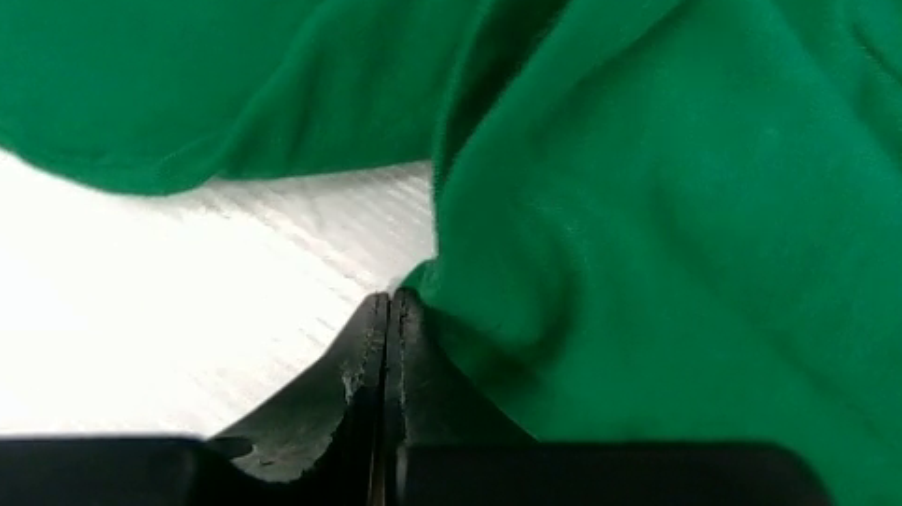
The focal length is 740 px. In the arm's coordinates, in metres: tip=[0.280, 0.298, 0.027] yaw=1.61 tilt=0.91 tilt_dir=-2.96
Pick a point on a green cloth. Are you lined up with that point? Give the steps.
Green cloth: at (680, 14)
Spot straight below the gripper: (394, 311)
Gap right in the image ≈ 0.052 m
Gap up in the image ≈ 0.051 m
Image right, in the arm's axes = (cos(yaw), sin(yaw)) = (cos(1.61), sin(1.61)) = (-0.039, 0.999)
Image up, in the arm's axes = (-sin(yaw), cos(yaw)) = (-0.999, -0.039)
Move = gap right × image right + gap up × image up = 0.052 × (-0.039, 0.999) + 0.051 × (-0.999, -0.039) = (-0.053, 0.050) m
Target = tip + move = (0.280, 0.298) + (-0.053, 0.050) = (0.227, 0.348) m
Distance to move = √((-0.053)² + 0.050²) = 0.073 m
Lined up (within 0.02 m)? 0.073 ≥ 0.02, so no
